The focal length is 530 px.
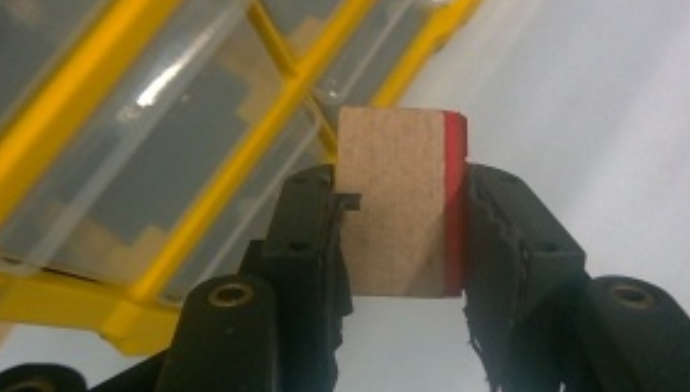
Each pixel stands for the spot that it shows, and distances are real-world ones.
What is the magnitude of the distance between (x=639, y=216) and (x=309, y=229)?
11.55 inches

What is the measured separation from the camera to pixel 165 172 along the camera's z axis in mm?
207

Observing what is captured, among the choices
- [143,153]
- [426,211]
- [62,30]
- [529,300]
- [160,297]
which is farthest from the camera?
[160,297]

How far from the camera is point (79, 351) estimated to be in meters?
0.354

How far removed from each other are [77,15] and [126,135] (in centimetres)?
3.9

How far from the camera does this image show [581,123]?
0.332 metres

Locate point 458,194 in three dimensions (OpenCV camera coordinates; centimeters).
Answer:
(1.9, 0.0, 8.9)

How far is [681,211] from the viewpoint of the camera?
1.003 ft

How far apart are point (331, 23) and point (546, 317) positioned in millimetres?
202

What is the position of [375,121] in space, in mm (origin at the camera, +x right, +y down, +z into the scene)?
(5, -12, 88)

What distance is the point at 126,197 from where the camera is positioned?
0.646ft

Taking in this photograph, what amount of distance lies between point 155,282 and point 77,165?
79 millimetres

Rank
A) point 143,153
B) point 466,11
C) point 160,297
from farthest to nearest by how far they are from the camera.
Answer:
point 466,11 > point 160,297 > point 143,153

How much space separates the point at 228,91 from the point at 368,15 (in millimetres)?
87

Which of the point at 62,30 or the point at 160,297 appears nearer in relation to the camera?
the point at 62,30

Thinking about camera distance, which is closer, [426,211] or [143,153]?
[426,211]

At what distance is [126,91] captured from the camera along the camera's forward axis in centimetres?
16.3

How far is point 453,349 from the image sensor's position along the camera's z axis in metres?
0.310

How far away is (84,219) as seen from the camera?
0.608ft

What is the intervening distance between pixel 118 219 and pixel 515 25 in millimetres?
286

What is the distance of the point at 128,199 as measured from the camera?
0.198m

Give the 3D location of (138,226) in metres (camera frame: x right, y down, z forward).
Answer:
(-0.081, 0.012, 0.210)

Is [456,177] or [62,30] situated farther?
[62,30]
